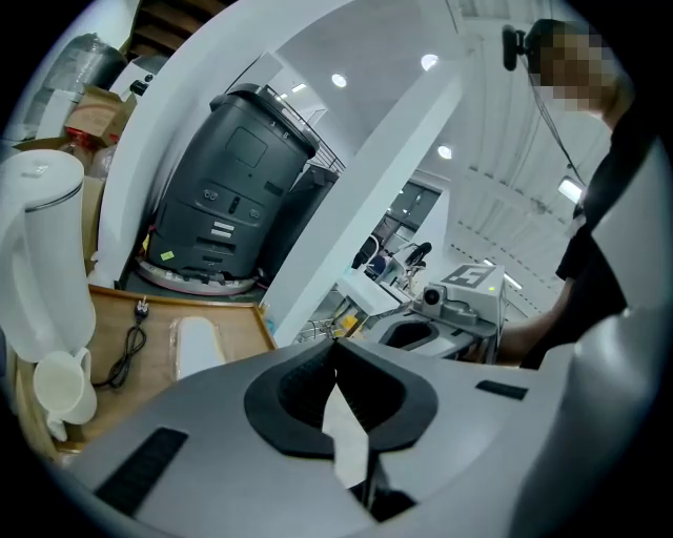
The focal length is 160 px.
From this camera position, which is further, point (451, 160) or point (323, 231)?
point (451, 160)

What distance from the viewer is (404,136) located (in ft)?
2.02

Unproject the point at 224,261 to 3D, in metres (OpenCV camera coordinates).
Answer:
(-0.591, -0.015, 0.750)

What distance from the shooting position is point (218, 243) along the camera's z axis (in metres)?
0.70

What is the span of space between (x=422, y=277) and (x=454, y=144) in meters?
4.12

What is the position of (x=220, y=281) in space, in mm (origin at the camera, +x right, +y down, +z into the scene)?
(-648, 97, 780)

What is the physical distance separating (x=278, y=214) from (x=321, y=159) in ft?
17.37

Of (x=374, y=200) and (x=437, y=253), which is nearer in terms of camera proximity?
(x=374, y=200)

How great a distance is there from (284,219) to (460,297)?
3.814ft

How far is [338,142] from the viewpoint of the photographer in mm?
4952

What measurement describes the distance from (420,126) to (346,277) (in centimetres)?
94.9

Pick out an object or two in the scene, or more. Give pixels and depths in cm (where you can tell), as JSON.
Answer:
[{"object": "small white cup", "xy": [64, 387]}, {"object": "flat white slipper", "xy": [198, 345], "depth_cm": 23.1}, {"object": "low wooden tray", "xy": [236, 327], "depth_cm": 35.4}, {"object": "black power cable", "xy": [130, 343]}, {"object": "white plastic kettle", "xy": [42, 253]}]

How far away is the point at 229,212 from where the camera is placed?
64.0cm

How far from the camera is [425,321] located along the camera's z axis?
6.05 inches

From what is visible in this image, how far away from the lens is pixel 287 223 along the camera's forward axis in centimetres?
111.0

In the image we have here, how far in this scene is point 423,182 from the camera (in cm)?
499.6

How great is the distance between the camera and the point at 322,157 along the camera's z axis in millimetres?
5127

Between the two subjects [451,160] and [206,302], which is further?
[451,160]
